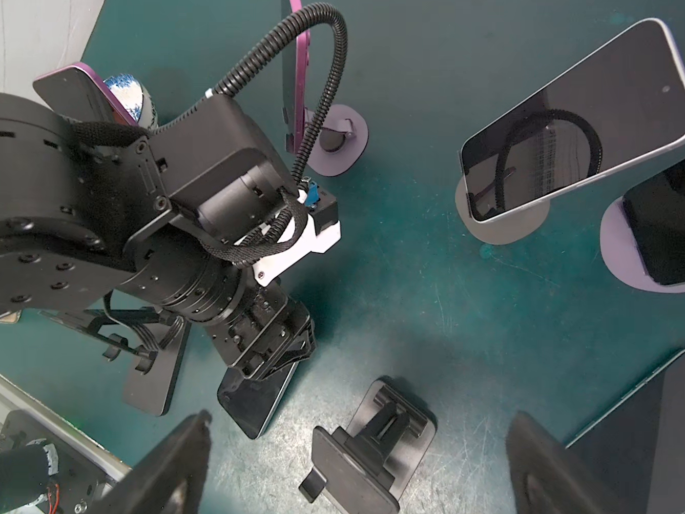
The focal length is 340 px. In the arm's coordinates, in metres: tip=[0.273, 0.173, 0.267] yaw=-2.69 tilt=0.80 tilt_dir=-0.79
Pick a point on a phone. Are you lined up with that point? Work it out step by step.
Phone: at (256, 403)
Where the gripper would land if lowered straight down: (440, 375)
Gap right in the picture ≈ -0.199 m
Gap up in the picture ≈ -0.034 m
Picture right, in the arm's axes = (cos(yaw), sin(yaw)) = (cos(-2.69), sin(-2.69)) = (-0.900, -0.436)
Picture up, in the arm's axes = (-sin(yaw), cos(yaw)) = (0.436, -0.900)
Move = gap right × picture right + gap up × picture up = -0.199 × (-0.900, -0.436) + (-0.034) × (0.436, -0.900) = (0.164, 0.117) m
Goal = tip + move = (0.273, 0.173) + (0.164, 0.117) = (0.437, 0.290) m
Distance to move = √(0.164² + 0.117²) = 0.201 m
Lined up (within 0.02 m)? 0.201 ≥ 0.02, so no
